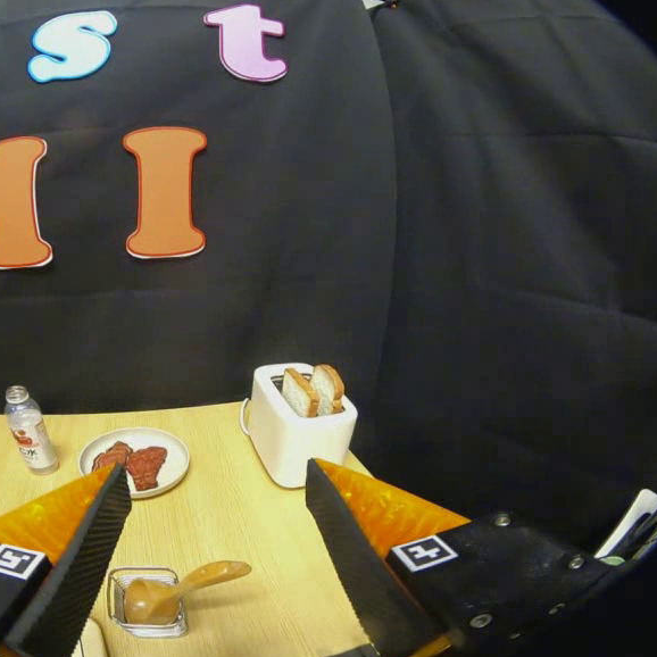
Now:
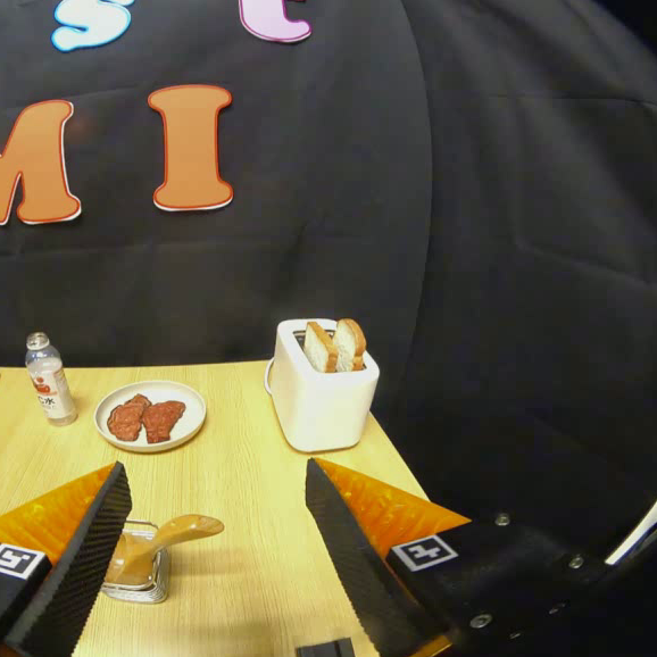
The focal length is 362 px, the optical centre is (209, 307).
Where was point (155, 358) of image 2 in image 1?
[132, 405]
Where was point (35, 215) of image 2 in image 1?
[5, 260]
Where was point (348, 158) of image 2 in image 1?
[317, 203]
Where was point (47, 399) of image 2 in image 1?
[29, 450]
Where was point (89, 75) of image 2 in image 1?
[64, 110]
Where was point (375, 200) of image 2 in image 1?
[342, 243]
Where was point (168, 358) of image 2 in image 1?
[145, 405]
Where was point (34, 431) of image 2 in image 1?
[16, 480]
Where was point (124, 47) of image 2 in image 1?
[101, 81]
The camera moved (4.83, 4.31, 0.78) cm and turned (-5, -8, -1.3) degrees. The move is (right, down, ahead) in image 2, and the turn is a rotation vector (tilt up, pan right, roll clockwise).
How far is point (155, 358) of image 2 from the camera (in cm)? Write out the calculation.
Same point in image 1: (132, 405)
Lens distortion: too large to triangulate
Depth by eye ≈ 85.1 cm
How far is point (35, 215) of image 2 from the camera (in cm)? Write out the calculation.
Same point in image 1: (5, 260)
Lens distortion: too large to triangulate
Depth by eye ≈ 69.8 cm
